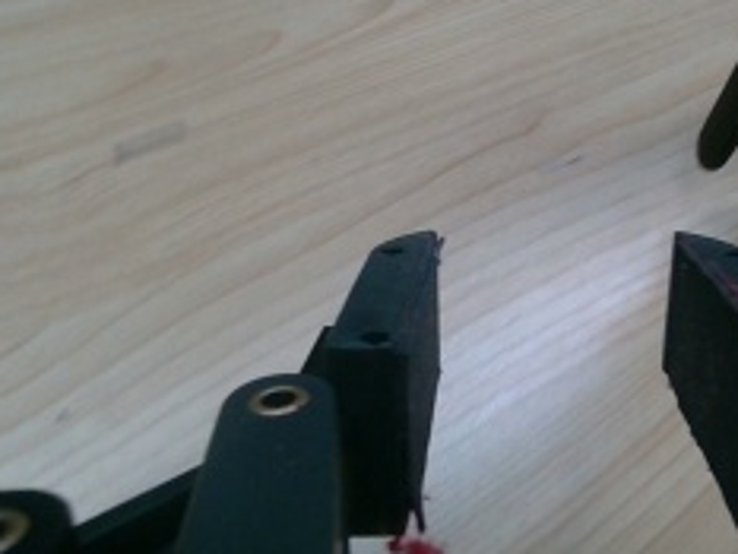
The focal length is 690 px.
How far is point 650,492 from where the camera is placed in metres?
0.142

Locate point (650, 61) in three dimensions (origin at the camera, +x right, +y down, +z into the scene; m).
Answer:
(0.109, -0.083, 0.249)

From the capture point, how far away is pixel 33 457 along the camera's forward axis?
156 mm

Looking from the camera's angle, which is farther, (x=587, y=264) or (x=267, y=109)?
(x=267, y=109)

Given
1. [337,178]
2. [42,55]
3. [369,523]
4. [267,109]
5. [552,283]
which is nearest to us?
[369,523]

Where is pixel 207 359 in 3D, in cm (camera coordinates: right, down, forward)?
(-3.6, 1.9, 17.0)

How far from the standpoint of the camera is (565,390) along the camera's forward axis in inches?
6.27

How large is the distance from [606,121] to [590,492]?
0.438 ft

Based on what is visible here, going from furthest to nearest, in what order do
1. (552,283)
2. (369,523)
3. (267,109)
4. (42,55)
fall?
1. (42,55)
2. (267,109)
3. (552,283)
4. (369,523)

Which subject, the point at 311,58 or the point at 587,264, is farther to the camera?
the point at 311,58

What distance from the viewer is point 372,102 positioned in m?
0.233

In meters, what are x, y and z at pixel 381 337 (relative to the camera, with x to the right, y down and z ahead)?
(0.002, 0.007, 0.077)

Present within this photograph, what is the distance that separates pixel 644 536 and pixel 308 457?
10.3 centimetres

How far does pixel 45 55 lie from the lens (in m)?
0.251

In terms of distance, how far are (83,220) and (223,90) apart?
0.066m

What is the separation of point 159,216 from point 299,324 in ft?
0.181

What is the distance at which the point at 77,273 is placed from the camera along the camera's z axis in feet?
0.618

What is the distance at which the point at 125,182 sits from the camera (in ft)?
0.689

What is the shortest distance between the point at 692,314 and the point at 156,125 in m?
0.184

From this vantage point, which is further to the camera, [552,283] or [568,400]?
[552,283]

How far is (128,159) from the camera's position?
21.7 centimetres

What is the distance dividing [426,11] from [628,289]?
15.2cm

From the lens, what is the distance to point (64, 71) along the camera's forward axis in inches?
9.68
